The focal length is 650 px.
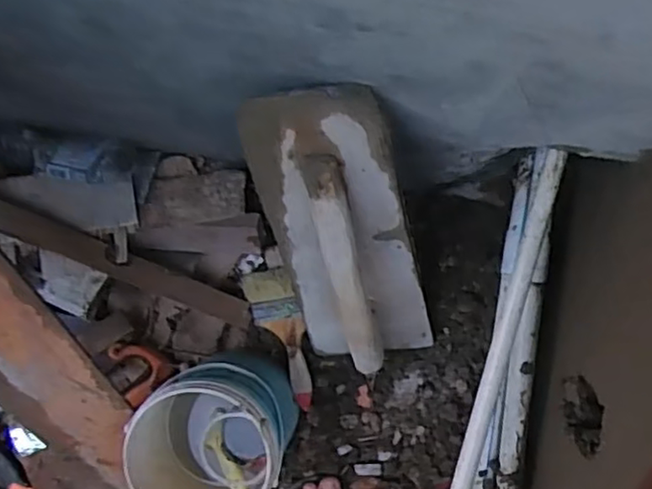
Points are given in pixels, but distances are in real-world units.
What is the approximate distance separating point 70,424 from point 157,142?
14.45 inches

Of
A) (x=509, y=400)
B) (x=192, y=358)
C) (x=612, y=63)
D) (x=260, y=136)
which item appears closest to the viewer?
(x=612, y=63)

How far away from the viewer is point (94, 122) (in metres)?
0.847

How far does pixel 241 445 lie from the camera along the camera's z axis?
2.780 ft

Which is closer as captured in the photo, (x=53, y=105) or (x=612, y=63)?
(x=612, y=63)

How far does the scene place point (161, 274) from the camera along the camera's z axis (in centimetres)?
88.7

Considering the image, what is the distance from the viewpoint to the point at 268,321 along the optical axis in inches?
35.46

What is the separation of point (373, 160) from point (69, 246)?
1.517 feet

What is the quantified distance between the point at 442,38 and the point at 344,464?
67.1 cm

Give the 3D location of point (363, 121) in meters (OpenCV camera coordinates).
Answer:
(0.033, -0.104, 0.558)

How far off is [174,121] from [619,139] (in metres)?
0.484

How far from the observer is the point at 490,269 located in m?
0.882

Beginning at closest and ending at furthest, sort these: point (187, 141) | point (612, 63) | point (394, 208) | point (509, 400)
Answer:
1. point (612, 63)
2. point (394, 208)
3. point (509, 400)
4. point (187, 141)

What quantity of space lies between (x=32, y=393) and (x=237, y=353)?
306 millimetres

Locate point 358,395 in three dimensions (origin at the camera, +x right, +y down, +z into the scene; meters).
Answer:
(0.049, 0.218, 0.925)

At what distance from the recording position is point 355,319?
726 mm

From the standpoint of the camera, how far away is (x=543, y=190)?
641 mm

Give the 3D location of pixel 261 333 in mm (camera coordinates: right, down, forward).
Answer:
(-90, 128, 930)

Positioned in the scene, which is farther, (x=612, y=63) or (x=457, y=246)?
(x=457, y=246)

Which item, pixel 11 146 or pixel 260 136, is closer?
pixel 260 136

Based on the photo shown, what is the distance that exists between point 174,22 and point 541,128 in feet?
1.004

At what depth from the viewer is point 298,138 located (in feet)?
1.877

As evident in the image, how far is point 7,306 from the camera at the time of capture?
63.1cm
